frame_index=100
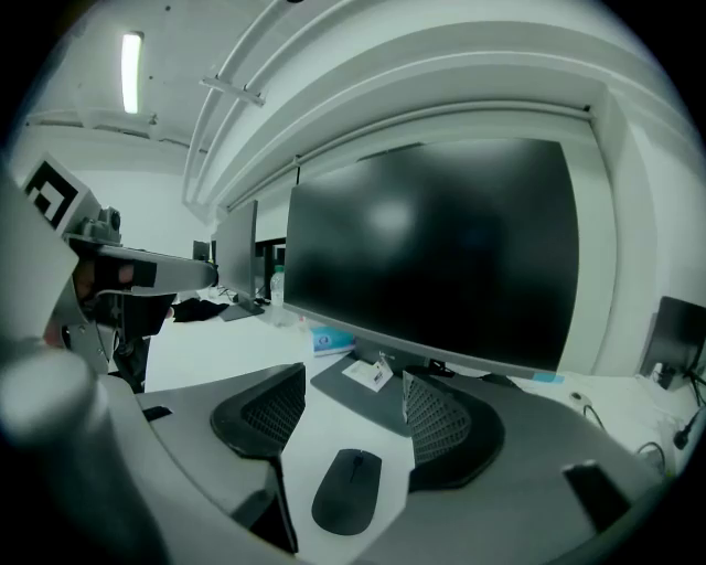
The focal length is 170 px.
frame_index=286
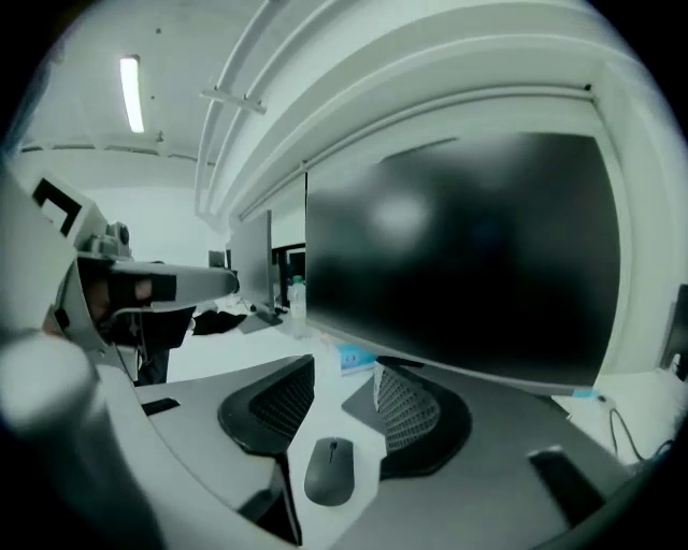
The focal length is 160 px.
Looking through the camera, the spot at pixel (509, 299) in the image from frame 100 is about 15.4 cm away.
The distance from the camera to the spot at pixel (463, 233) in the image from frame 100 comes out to 18.1 cm.
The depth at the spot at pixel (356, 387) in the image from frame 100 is 28.2 cm.
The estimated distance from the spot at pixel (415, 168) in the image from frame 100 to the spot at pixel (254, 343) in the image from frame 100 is 55.8 cm.
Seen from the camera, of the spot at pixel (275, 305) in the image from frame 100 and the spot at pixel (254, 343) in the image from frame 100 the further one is the spot at pixel (275, 305) in the image from frame 100.
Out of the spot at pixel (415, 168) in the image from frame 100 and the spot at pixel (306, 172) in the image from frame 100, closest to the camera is the spot at pixel (415, 168) in the image from frame 100.
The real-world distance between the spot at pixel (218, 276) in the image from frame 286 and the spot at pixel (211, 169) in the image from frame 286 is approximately 397.2 cm.
